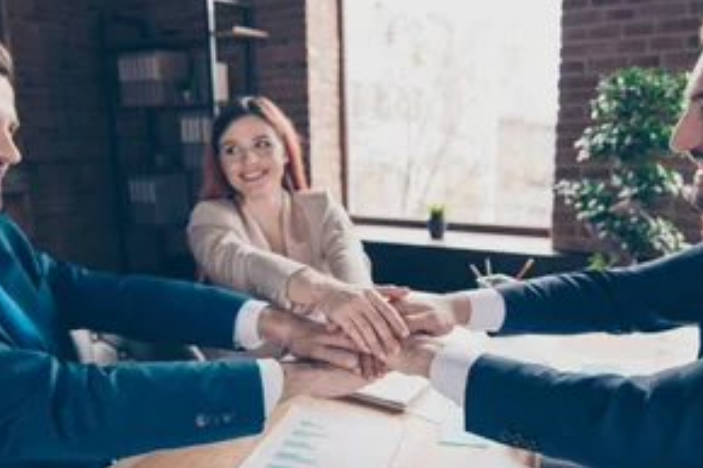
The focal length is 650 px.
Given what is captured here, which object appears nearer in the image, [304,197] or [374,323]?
[374,323]

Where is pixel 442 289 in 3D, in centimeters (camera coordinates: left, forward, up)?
(-55, 396, -34)

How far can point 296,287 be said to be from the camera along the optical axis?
1.88 meters

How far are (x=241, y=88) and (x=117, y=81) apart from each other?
100 centimetres

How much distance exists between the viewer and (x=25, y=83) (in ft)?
14.8

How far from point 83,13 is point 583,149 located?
382cm

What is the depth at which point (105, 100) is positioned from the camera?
5028 mm

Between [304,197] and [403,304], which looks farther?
[304,197]

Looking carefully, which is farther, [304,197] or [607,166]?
[607,166]

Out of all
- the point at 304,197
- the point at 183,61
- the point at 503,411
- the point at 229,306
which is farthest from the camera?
the point at 183,61

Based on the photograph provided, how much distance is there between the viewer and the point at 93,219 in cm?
501

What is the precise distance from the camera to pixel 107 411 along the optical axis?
106 centimetres

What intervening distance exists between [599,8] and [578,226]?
3.74ft

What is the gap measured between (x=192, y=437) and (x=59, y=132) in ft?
13.9

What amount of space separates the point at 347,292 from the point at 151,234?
12.4ft

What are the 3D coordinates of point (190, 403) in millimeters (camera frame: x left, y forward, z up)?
(278, 1105, -292)

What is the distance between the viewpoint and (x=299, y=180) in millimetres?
2910

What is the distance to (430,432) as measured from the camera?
1.29m

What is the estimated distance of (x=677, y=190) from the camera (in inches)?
115

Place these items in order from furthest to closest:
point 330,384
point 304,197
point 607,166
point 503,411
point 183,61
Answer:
1. point 183,61
2. point 607,166
3. point 304,197
4. point 330,384
5. point 503,411

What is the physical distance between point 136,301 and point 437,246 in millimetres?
2477

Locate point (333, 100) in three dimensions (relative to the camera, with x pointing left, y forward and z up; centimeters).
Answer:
(13, 462, 94)

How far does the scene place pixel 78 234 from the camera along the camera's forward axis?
4.90 m
